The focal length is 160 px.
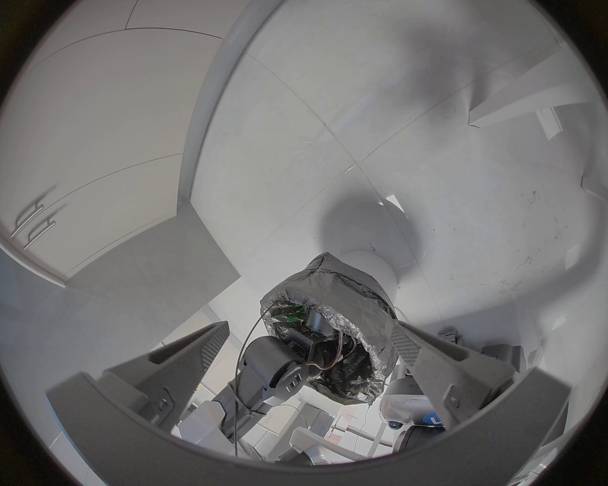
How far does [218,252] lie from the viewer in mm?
794

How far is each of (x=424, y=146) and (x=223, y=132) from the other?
56.1cm

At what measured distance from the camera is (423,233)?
301mm

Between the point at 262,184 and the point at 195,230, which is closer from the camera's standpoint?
the point at 262,184

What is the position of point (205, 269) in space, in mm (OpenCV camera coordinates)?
(-489, 130, 723)

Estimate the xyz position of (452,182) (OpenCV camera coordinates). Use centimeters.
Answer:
(27.0, -11.2, 22.8)

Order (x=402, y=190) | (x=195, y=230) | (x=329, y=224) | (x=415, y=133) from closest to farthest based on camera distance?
(x=415, y=133) → (x=402, y=190) → (x=329, y=224) → (x=195, y=230)

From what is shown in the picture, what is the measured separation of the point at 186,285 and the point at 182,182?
0.48 metres

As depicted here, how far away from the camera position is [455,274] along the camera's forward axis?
292 millimetres

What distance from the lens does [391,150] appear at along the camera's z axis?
263 millimetres

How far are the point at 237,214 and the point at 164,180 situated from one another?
31.2 cm

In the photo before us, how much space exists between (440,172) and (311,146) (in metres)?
0.27

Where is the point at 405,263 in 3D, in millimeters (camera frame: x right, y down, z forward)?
(239, 50, 352)

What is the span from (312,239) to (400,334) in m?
0.40

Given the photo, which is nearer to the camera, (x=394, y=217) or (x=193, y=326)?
(x=394, y=217)

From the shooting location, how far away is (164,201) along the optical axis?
1.788 feet

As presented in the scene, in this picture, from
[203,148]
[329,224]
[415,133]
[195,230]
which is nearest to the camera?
[415,133]

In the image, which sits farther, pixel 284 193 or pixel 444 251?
pixel 284 193

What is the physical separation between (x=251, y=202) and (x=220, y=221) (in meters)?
0.26

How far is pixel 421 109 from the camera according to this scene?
0.20 meters

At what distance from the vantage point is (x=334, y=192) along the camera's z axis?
0.36m

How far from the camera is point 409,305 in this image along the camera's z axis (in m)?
0.40

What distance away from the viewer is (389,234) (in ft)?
1.12
